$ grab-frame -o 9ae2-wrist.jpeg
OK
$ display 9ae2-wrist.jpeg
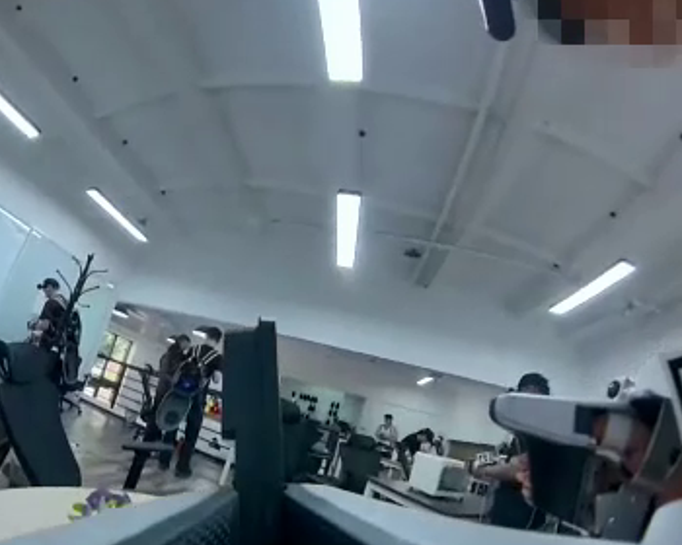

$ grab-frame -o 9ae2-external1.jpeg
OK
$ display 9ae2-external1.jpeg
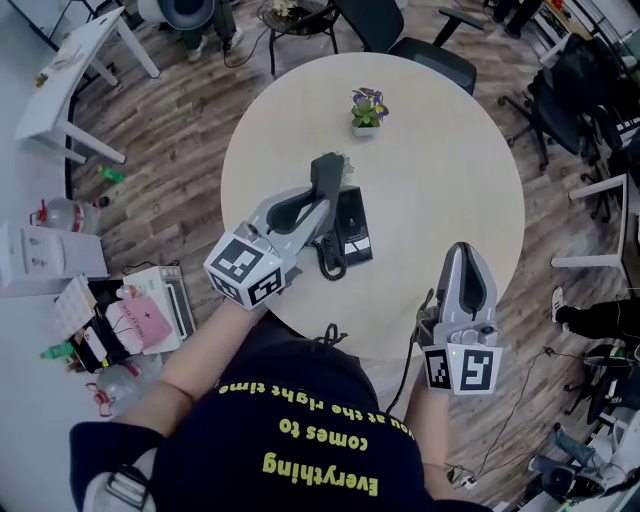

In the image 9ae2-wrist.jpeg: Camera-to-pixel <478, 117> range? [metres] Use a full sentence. The z-distance from the camera to pixel <478, 117> is 2.33 metres.
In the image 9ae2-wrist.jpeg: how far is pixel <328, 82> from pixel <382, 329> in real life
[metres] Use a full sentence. The distance separating pixel <382, 329> and pixel <328, 82> is roughly 3.28 metres.
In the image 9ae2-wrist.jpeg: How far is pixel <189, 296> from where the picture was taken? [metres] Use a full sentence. From the lens, pixel <189, 296> is about 4.61 metres away.
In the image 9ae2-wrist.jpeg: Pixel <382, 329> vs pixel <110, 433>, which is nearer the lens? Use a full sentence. Out of pixel <382, 329> and pixel <110, 433>, closest to the camera is pixel <110, 433>.
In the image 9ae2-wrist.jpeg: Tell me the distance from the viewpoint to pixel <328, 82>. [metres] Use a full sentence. Pixel <328, 82> is at a depth of 2.55 metres.
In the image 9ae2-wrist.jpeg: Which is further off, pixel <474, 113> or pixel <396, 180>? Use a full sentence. Of pixel <474, 113> and pixel <396, 180>, the one farther from the camera is pixel <396, 180>.
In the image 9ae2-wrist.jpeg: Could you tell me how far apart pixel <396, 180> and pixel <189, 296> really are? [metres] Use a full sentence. The actual distance between pixel <396, 180> and pixel <189, 296> is close to 3.67 metres.
